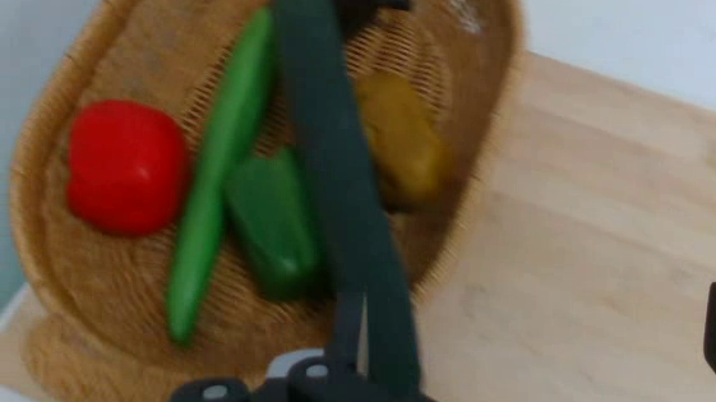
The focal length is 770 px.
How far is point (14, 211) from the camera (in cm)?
43.2
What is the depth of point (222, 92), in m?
0.510
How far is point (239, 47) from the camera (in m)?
0.527
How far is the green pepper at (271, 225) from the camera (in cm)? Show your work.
Actual size ≈ 8.6 cm
Endpoints: (251, 156), (293, 298)
Apparent size = sqrt((293 - 251)^2 + (298 - 156)^2) = 148 px
Distance from the camera = focal length * actual size / apparent size = 770 * 8.6 / 148 = 44.7 cm
